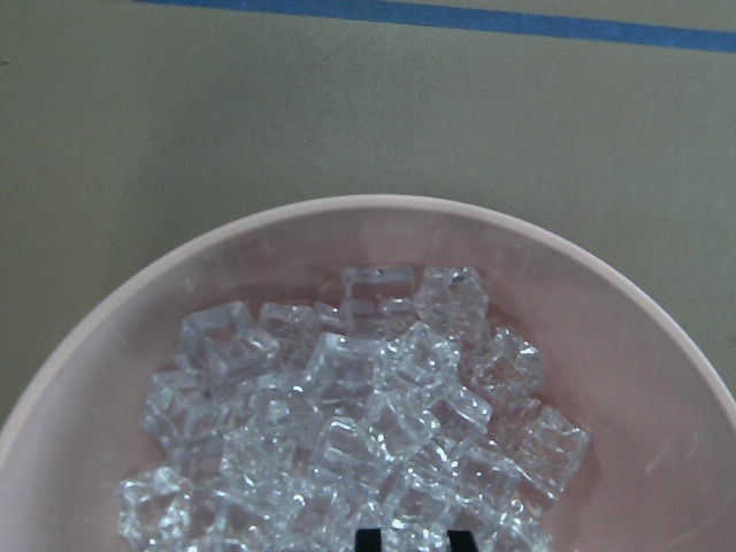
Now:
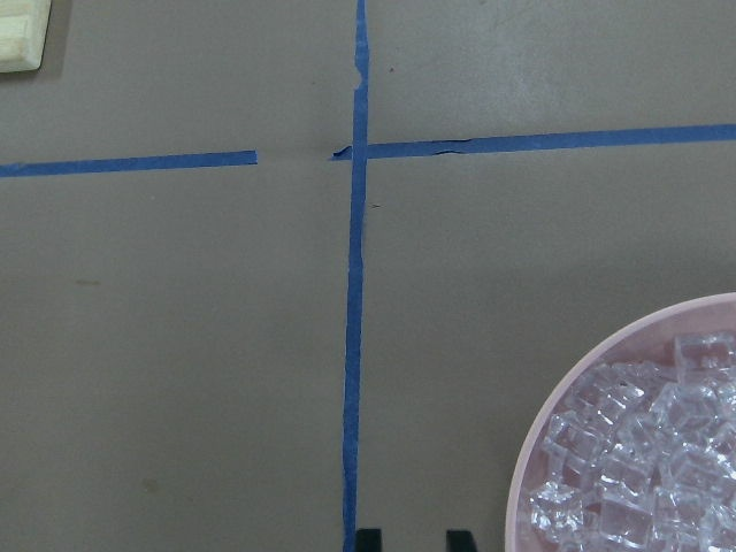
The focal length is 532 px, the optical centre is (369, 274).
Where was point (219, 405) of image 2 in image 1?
out of view
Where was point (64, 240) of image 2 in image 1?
out of view
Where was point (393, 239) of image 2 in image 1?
[26, 113]
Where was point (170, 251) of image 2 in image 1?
out of view
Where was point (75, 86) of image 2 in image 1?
out of view
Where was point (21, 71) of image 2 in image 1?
out of view
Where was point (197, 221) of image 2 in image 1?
out of view
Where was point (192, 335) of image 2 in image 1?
out of view
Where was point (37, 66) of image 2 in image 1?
out of view
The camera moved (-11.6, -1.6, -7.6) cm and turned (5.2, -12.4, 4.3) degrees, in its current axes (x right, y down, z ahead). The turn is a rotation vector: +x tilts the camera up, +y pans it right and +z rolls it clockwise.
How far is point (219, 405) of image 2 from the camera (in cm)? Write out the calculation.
In image 1: out of view, so can't triangulate
Estimated depth ≈ 34.2 cm
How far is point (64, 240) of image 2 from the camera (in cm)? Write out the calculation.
In image 1: out of view, so can't triangulate
Estimated depth ≈ 38.4 cm
